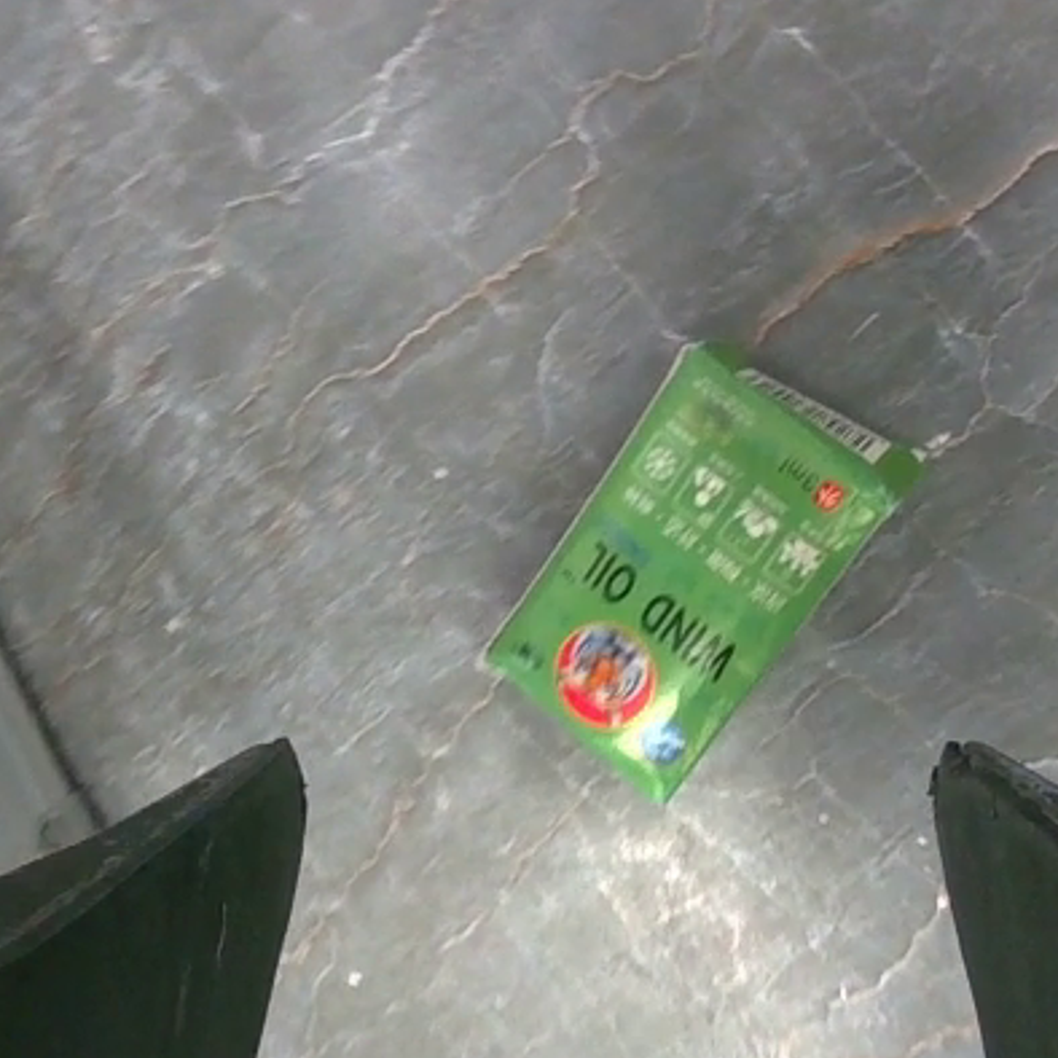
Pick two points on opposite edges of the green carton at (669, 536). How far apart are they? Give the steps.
True size: about 3.3 cm
Edges: (602, 484), (793, 633)
Size in pixels = sqrt((793 - 602)^2 + (633 - 484)^2) = 242 px
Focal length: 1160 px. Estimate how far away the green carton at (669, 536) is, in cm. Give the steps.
Distance from the camera = focal length * true size / size in pixels = 1160 * 3.3 / 242 = 15.8 cm
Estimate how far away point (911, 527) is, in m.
0.17
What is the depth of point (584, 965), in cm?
19.6
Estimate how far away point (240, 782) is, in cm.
12.6
